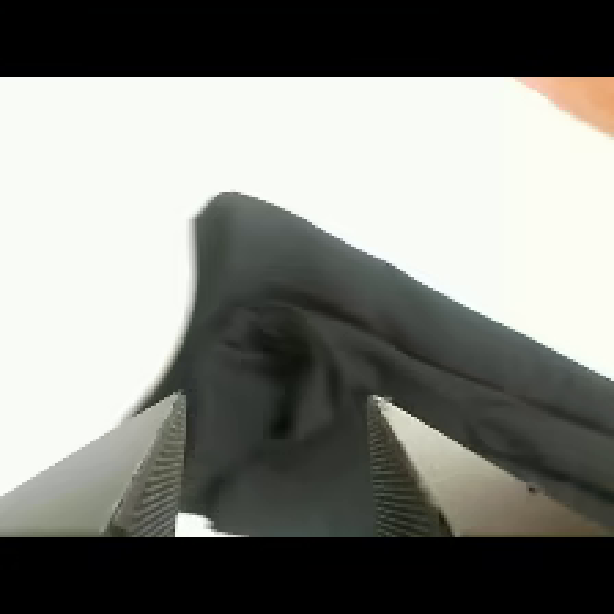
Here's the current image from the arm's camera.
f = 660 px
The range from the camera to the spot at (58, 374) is 0.340 meters.
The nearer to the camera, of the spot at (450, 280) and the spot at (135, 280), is the spot at (135, 280).
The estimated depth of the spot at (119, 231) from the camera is 0.353 meters.
